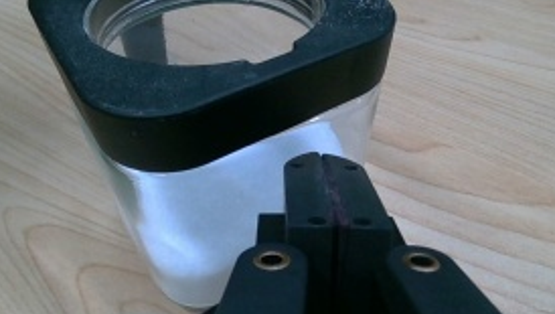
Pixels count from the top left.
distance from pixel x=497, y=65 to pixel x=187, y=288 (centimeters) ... 20
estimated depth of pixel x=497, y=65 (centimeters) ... 23
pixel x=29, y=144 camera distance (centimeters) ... 19
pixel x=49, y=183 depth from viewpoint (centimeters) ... 18
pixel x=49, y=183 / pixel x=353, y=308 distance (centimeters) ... 14
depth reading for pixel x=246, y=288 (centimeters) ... 6
